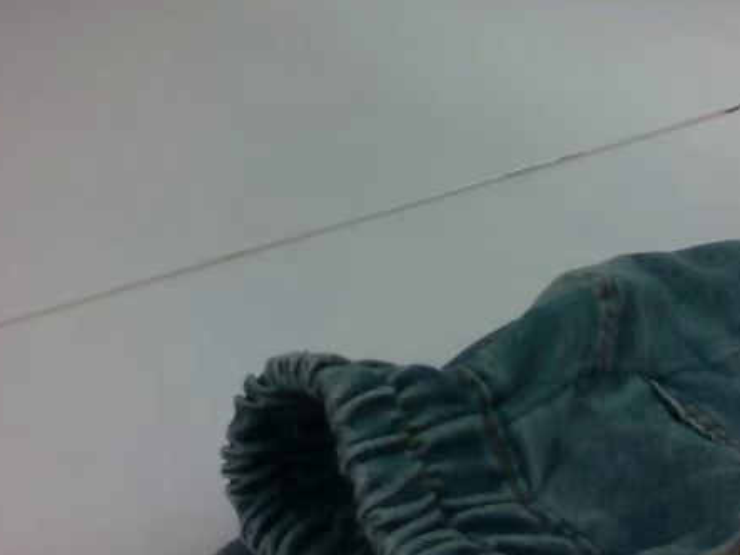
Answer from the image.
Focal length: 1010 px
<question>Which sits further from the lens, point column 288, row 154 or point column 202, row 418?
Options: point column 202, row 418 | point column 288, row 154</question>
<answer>point column 288, row 154</answer>
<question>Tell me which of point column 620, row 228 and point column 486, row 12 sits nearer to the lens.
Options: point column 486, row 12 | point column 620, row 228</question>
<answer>point column 620, row 228</answer>
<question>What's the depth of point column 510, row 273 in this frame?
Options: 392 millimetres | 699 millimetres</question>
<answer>392 millimetres</answer>
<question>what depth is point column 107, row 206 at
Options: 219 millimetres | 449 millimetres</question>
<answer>449 millimetres</answer>
